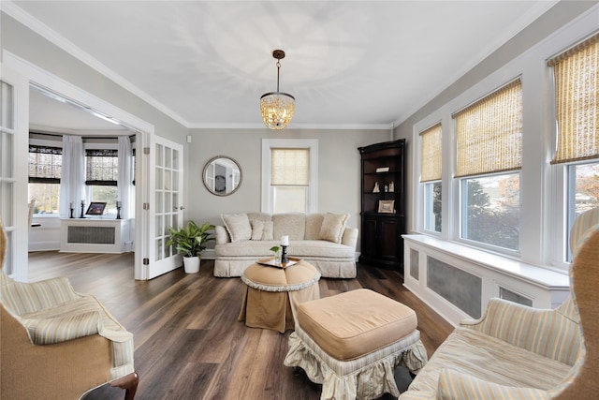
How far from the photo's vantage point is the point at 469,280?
2.13 metres

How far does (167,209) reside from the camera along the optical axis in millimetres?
3986

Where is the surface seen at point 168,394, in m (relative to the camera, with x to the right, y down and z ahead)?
(-0.79, 1.18, 1.44)

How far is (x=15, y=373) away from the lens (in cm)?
103

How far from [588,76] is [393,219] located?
278 centimetres

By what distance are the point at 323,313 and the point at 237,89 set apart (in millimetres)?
2867

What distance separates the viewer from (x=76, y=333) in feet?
3.63

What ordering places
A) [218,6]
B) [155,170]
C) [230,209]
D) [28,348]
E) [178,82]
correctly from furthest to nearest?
[230,209] → [155,170] → [178,82] → [218,6] → [28,348]

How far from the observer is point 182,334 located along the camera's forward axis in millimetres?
2074

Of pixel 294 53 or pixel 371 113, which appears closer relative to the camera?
pixel 294 53

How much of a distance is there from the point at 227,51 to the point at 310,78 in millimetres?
969

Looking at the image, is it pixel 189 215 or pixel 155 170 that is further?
pixel 189 215

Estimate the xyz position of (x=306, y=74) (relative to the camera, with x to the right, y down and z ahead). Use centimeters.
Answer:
(8, -143, 272)

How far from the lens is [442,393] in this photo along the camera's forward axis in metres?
0.74

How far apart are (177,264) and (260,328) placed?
2613 millimetres

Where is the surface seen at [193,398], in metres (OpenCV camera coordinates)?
(-0.63, 1.18, 1.42)

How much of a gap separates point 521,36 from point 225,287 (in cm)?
401

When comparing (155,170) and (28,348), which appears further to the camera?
(155,170)

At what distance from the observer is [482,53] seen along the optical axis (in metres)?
2.30

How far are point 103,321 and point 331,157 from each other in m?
3.96

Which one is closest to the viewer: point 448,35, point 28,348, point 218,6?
point 28,348

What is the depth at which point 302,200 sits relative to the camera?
4703 millimetres

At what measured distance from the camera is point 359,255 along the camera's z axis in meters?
4.54
